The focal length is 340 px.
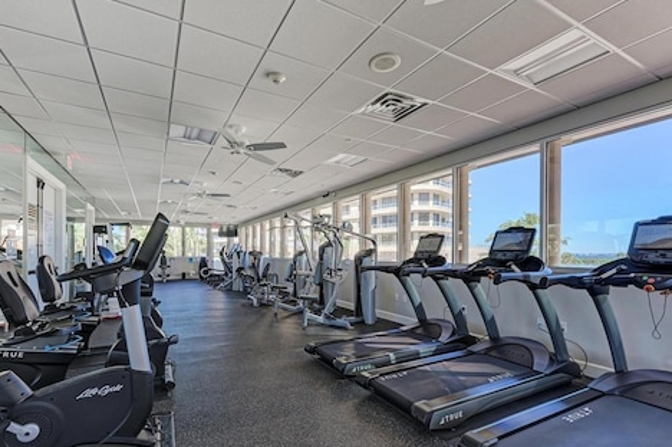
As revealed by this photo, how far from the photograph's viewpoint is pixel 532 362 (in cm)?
315

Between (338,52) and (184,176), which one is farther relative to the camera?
(184,176)

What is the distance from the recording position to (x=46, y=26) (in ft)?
7.58

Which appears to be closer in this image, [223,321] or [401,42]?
[401,42]

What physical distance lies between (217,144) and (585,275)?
4.45 m

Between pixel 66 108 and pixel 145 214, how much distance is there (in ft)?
33.3

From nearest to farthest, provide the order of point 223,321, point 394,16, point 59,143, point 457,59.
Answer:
1. point 394,16
2. point 457,59
3. point 59,143
4. point 223,321

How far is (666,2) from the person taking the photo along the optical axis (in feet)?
7.71

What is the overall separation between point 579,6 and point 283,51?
196 cm

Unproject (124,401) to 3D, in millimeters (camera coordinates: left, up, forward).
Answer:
(1128, -946, 1628)

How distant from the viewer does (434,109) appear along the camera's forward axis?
384cm

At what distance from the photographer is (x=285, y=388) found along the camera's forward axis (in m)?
2.88

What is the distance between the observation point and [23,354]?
2.59m

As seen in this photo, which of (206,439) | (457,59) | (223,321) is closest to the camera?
(206,439)

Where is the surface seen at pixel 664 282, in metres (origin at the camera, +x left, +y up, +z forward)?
(-2.08, -0.40, 2.32)

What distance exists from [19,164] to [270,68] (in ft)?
16.6

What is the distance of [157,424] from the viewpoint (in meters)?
1.99

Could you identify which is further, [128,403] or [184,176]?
[184,176]

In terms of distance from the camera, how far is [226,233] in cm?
1298

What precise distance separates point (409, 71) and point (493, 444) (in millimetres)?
2798

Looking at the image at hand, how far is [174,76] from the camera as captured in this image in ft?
9.87

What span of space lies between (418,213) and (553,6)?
398 centimetres

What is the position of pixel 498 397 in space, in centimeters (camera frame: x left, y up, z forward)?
(-123, -135, 259)
